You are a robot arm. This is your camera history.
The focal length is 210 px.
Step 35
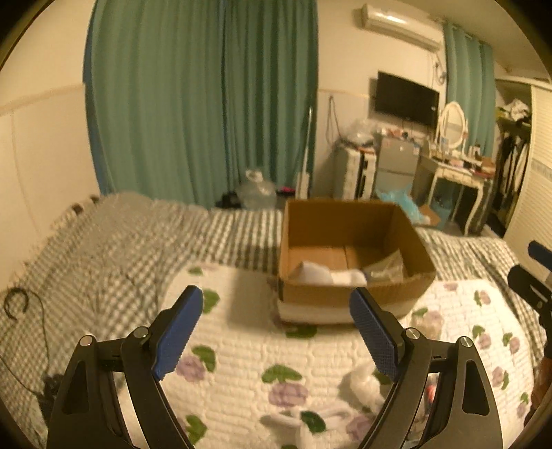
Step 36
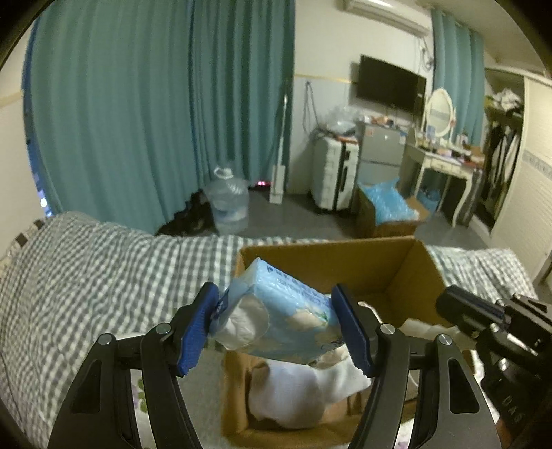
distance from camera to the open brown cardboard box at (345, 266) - 24.4 cm
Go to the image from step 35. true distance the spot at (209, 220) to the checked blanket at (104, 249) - 29.2 cm
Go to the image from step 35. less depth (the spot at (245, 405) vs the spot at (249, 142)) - the spot at (245, 405)
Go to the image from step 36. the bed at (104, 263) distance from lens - 32.4 cm
